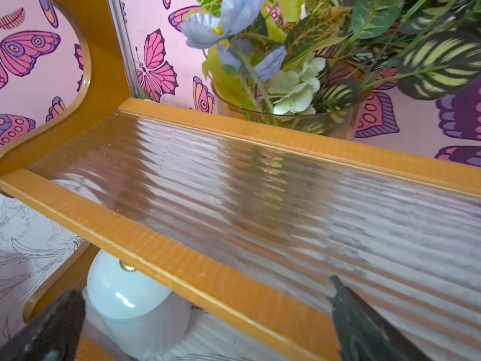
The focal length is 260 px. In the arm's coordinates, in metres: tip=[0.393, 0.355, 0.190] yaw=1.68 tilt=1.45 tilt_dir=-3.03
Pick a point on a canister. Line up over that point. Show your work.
Canister: at (134, 301)
Going straight down, the gripper lands at: (211, 333)
Offset right in the picture ≈ -0.060 m
Offset up in the picture ≈ 0.051 m
Picture right, in the arm's axes = (cos(yaw), sin(yaw)) = (cos(1.68), sin(1.68)) = (-0.109, 0.994)
Picture up, in the arm's axes = (-sin(yaw), cos(yaw)) = (-0.994, -0.109)
Move = offset right × picture right + offset up × picture up = -0.060 × (-0.109, 0.994) + 0.051 × (-0.994, -0.109) = (-0.044, -0.065) m
New position = tip + move = (0.393, 0.355) + (-0.044, -0.065) = (0.349, 0.290) m
Length of the move = √((-0.044)² + (-0.065)²) = 0.078 m
Lined up before the move (within 0.02 m)? 0.078 ≥ 0.02, so no
